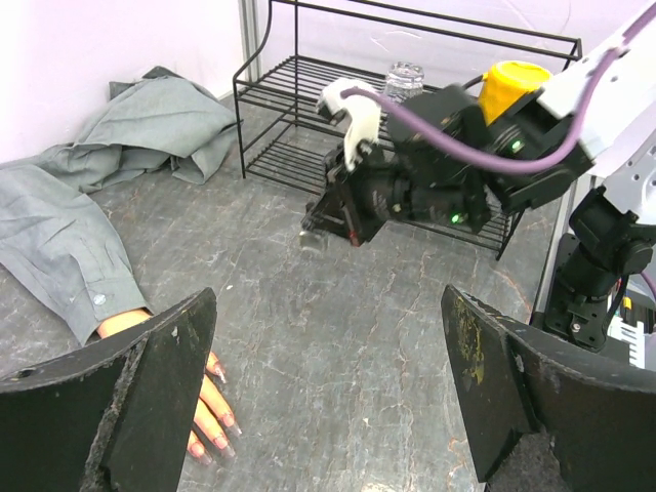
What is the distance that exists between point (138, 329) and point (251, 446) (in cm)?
33.0

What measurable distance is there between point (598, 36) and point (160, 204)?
725 mm

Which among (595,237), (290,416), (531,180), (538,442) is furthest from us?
(595,237)

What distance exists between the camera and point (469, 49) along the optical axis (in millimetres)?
706

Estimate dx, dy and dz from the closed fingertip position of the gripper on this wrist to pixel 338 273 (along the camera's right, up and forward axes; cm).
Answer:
(0.8, -1.6, 39.3)

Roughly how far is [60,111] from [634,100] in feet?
2.382

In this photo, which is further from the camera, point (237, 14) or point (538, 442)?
point (237, 14)

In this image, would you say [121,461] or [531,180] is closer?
[121,461]

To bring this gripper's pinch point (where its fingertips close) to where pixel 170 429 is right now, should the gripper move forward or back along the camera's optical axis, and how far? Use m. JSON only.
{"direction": "back", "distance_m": 0.042}

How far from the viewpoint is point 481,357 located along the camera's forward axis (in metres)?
0.110

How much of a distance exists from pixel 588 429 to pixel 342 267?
0.487m

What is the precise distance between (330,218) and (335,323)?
0.132m

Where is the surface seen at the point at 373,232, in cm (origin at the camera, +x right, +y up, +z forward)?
(4.1, 1.6, 42.0)

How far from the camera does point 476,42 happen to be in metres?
0.692

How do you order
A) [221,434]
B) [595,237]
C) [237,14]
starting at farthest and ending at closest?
[237,14]
[595,237]
[221,434]

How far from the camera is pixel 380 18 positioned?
71.7cm

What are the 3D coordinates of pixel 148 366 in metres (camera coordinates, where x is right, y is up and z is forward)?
(-0.044, -0.028, 0.094)

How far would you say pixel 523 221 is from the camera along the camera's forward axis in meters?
0.641

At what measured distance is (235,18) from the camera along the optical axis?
85.8cm

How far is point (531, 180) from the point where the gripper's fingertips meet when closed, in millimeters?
239

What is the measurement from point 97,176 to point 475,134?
0.572 meters

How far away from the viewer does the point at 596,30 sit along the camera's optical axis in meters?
0.612

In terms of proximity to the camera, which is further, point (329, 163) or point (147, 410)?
point (329, 163)

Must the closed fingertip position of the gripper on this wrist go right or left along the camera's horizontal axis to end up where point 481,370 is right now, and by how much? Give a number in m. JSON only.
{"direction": "right", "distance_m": 0.042}

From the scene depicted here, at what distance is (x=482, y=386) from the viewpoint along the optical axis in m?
0.110

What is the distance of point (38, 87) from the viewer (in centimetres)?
57.3

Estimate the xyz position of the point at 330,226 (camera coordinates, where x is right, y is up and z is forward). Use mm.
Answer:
(-4, 24, 447)
